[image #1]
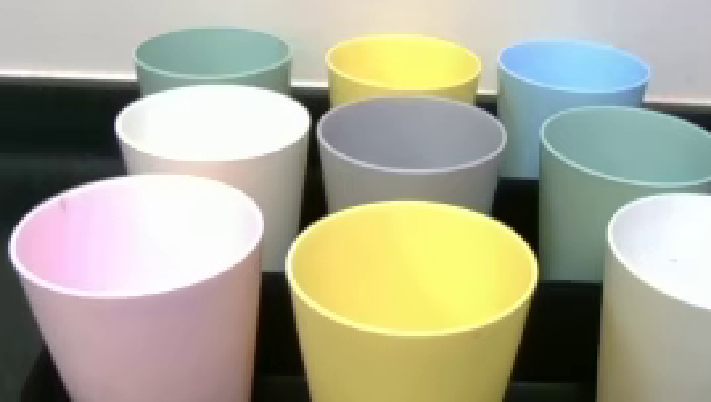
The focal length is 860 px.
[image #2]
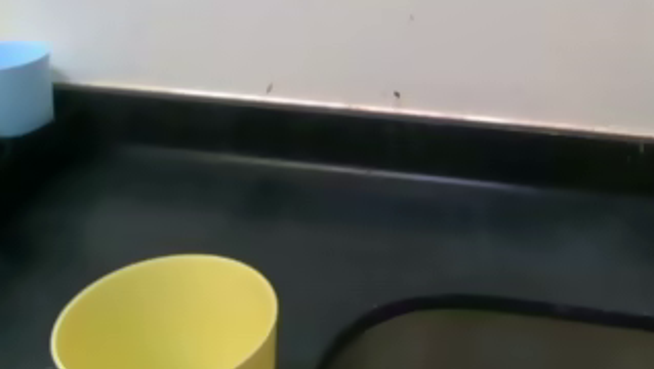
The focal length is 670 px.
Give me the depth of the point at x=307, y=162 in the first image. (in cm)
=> 37.7
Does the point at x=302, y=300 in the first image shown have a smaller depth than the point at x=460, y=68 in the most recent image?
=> Yes
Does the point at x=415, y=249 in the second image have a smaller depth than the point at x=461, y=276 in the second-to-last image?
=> No
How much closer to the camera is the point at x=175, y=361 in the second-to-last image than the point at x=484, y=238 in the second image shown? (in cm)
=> 18.0
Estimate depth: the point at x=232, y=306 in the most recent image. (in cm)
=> 27.5
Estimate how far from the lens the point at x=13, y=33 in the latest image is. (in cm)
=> 56.3
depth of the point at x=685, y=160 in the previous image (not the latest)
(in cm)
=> 34.5
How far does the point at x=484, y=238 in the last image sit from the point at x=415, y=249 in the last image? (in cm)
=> 4.8
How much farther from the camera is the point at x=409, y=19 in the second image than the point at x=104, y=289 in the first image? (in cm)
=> 18.7
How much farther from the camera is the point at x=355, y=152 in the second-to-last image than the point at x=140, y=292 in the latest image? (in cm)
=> 8.8
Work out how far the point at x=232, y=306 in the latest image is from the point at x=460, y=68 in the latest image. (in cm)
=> 27.6
